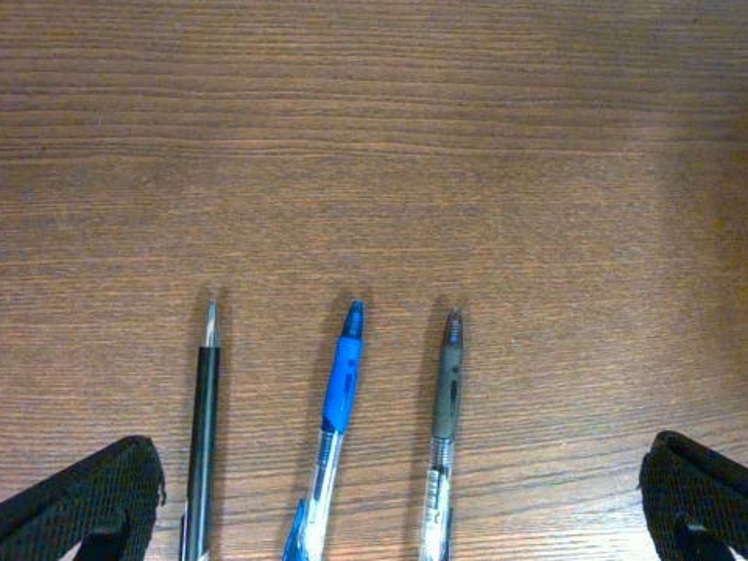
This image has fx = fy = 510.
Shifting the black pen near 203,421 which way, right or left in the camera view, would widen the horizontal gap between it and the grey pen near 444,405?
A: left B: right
A: left
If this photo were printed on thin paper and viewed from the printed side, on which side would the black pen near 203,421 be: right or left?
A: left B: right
A: left
